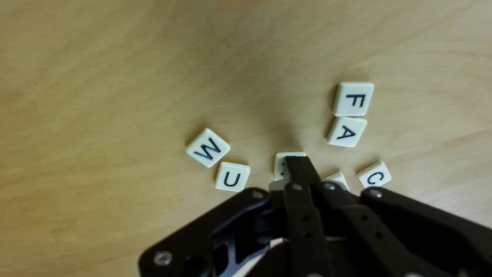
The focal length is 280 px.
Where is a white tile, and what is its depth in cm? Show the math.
Location: (209, 147)
Edges: (196, 137), (219, 160)
Size in pixels = √((219 - 196)² + (160 - 137)²) = 33 px
Real size ≈ 1.9 cm
Distance from the camera = focal length × real size / size in pixels = 280 × 1.9 / 33 = 16.1 cm
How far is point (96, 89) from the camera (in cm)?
13.4
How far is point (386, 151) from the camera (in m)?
0.18
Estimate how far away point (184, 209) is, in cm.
18.4
